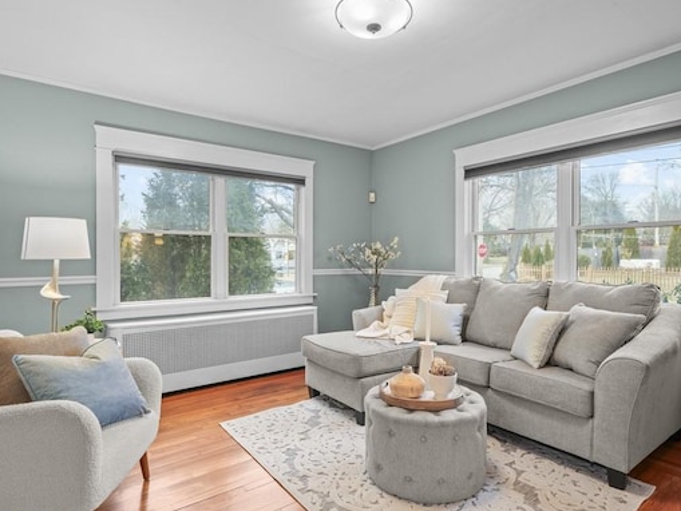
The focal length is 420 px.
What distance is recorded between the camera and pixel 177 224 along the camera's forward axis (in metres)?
4.05

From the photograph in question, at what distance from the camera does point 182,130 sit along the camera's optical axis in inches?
157

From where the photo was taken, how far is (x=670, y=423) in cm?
242

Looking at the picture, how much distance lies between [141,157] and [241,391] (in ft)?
7.44

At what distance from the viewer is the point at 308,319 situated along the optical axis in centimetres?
451

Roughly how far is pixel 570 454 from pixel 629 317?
870mm

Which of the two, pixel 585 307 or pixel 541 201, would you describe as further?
pixel 541 201

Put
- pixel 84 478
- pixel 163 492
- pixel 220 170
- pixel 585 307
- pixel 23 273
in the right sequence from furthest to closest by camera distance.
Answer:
pixel 220 170 → pixel 23 273 → pixel 585 307 → pixel 163 492 → pixel 84 478

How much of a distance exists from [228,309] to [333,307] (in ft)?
4.34

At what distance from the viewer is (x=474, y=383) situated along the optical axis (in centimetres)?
278

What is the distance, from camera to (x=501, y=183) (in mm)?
3980

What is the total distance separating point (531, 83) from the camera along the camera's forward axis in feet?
10.8

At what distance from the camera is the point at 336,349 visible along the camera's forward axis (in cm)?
305

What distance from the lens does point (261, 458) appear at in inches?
98.3

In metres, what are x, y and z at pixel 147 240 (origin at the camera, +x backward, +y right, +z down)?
(-3.89, -1.77, -0.14)

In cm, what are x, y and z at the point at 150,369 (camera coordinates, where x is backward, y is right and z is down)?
(-223, -100, 60)

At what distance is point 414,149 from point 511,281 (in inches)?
75.0

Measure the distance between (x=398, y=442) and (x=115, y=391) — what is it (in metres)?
1.36

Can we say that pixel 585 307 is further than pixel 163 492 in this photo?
Yes

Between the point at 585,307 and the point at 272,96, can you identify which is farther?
the point at 272,96

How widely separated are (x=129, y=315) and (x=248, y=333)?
1051 mm

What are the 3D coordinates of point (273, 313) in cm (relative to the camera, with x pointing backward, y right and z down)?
(-427, -68, 59)

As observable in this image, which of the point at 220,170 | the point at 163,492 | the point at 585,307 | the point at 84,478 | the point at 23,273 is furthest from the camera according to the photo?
the point at 220,170
